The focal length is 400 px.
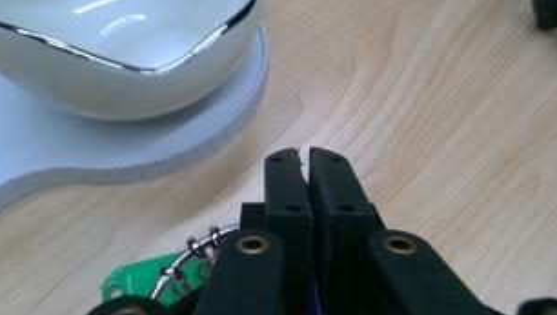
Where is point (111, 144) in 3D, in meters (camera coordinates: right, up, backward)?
(-0.087, 0.007, -0.202)

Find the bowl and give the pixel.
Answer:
[104,22]

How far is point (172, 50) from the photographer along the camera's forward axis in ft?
0.759

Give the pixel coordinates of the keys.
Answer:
(179,272)

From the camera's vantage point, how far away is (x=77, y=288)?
176 mm

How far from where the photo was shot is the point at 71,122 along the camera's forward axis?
20.8 cm

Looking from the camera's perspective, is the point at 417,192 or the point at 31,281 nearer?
the point at 31,281

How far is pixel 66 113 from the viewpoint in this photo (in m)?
0.211

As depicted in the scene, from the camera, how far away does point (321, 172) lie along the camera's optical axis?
9.7 cm

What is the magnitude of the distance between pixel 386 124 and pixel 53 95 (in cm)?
17.4

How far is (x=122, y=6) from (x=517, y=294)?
0.259 m

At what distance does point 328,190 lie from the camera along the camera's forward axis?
0.290ft

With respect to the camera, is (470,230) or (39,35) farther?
(470,230)

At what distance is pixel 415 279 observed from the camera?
0.207 ft

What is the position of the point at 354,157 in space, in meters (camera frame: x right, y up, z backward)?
(0.042, 0.000, -0.222)

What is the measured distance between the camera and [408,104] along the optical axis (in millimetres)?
244

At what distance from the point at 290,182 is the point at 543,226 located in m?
0.176

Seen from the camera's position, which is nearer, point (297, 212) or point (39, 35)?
point (297, 212)

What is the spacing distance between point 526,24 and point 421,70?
100 millimetres
